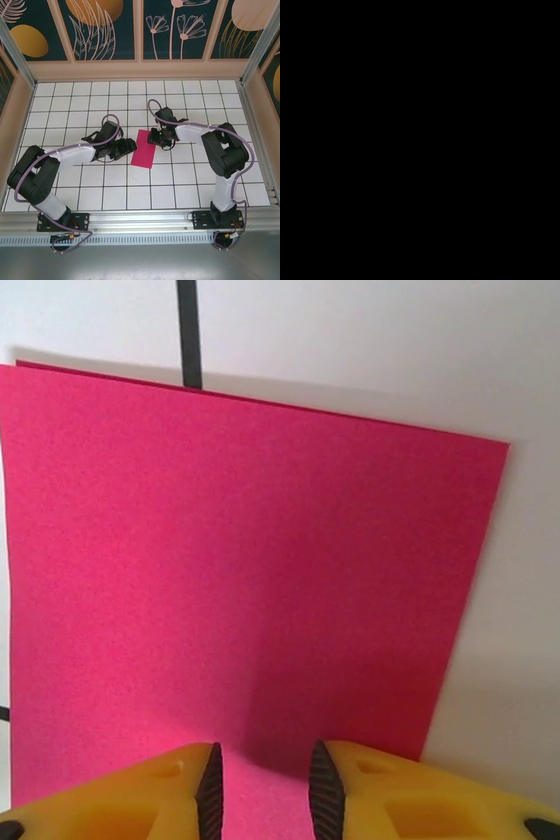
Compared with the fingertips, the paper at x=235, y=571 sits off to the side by 6 mm left.
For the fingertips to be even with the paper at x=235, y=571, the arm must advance 15 mm.
